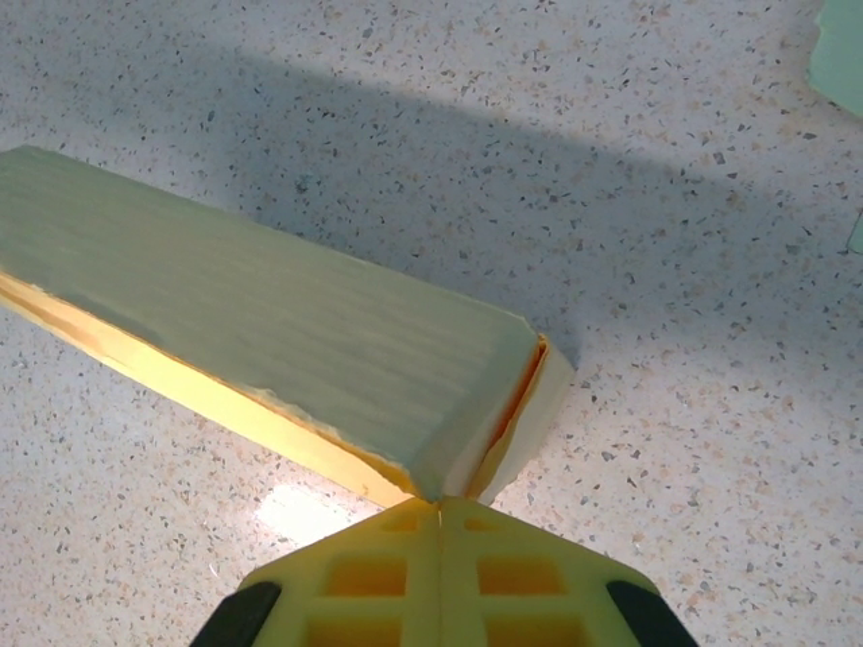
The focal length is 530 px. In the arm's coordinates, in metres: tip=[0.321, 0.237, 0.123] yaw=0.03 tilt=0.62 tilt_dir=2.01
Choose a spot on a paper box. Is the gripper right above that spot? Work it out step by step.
Paper box: at (270, 337)
Spot straight below the gripper: (522, 448)
Offset right in the picture: about -0.035 m
Offset up in the picture: about 0.034 m
Picture right, in the arm's axes = (cos(yaw), sin(yaw)) = (cos(0.03), sin(0.03)) = (1.000, 0.030)
Picture up, in the arm's axes = (-sin(yaw), cos(yaw)) = (-0.030, 1.000)
Move = offset right * picture right + offset up * picture up = -0.035 * (1.000, 0.030) + 0.034 * (-0.030, 1.000) = (-0.036, 0.033) m
New position = tip + move = (0.321, 0.237) + (-0.036, 0.033) = (0.285, 0.270) m
Distance to move = sqrt((-0.036)^2 + 0.033^2) = 0.049 m
Lined up (within 0.02 m)? 0.049 >= 0.02, so no
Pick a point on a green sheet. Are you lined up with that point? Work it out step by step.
Green sheet: at (843, 54)
Spot straight below the gripper: (522, 448)
Offset right in the picture: about 0.107 m
Offset up in the picture: about 0.125 m
Picture right, in the arm's axes = (cos(yaw), sin(yaw)) = (cos(0.03), sin(0.03)) = (1.000, 0.030)
Picture up, in the arm's axes = (-sin(yaw), cos(yaw)) = (-0.030, 1.000)
Move = offset right * picture right + offset up * picture up = 0.107 * (1.000, 0.030) + 0.125 * (-0.030, 1.000) = (0.103, 0.128) m
New position = tip + move = (0.321, 0.237) + (0.103, 0.128) = (0.424, 0.365) m
Distance to move = sqrt(0.103^2 + 0.128^2) = 0.164 m
Lined up (within 0.02 m)? 0.164 >= 0.02, so no
